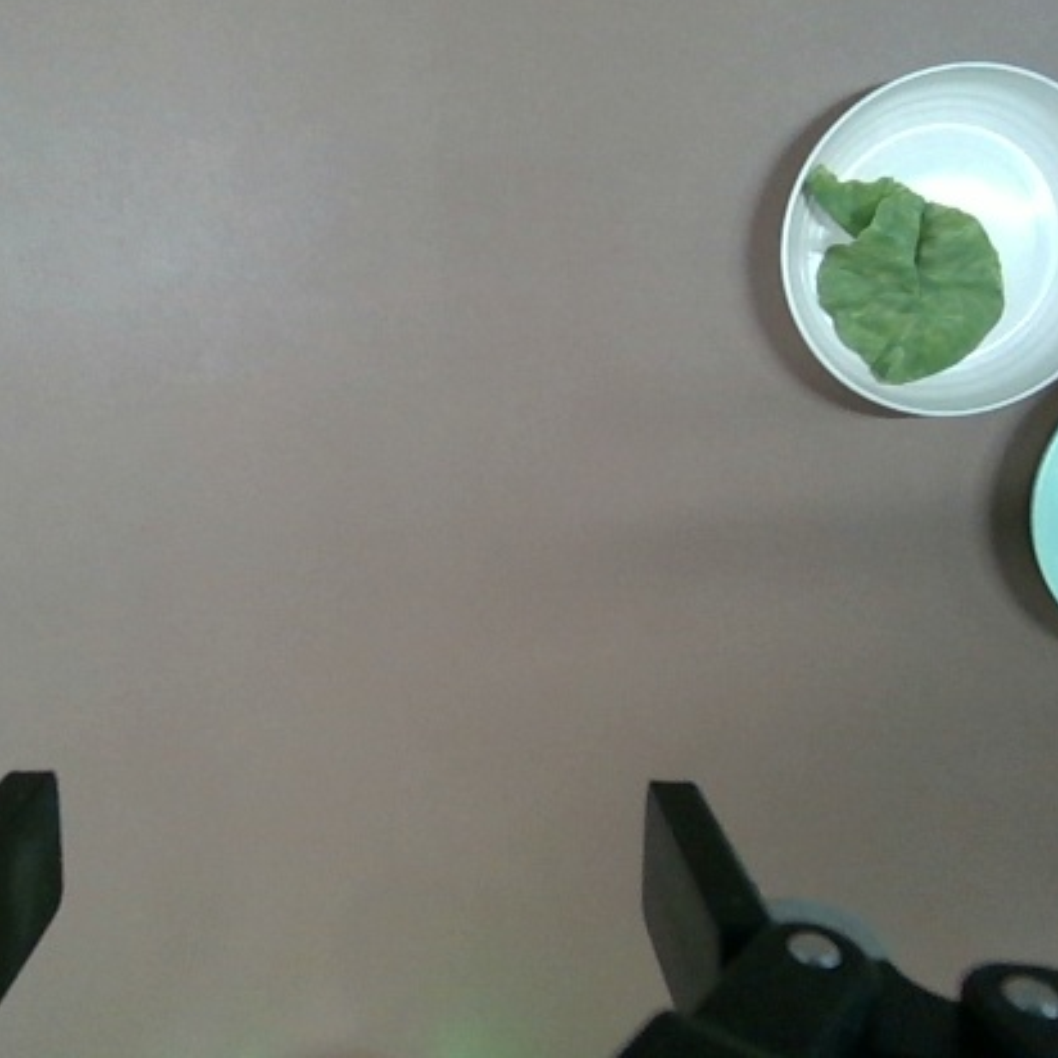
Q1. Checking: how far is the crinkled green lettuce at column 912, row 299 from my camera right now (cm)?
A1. 57.9 centimetres

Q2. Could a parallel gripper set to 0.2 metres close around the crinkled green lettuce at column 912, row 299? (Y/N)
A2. Y

